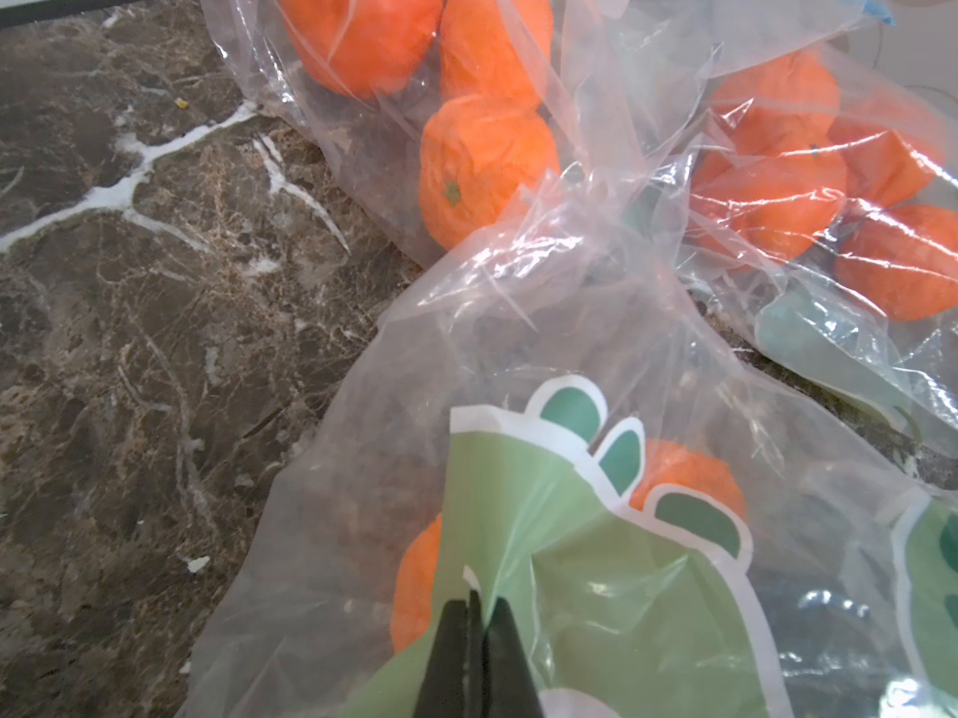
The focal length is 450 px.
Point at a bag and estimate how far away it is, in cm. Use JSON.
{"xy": [864, 250], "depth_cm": 27.9}
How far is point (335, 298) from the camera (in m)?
0.21
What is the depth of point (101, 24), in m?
0.22
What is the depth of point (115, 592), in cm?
15.6
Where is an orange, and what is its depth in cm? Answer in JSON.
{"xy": [361, 49], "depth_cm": 18.2}
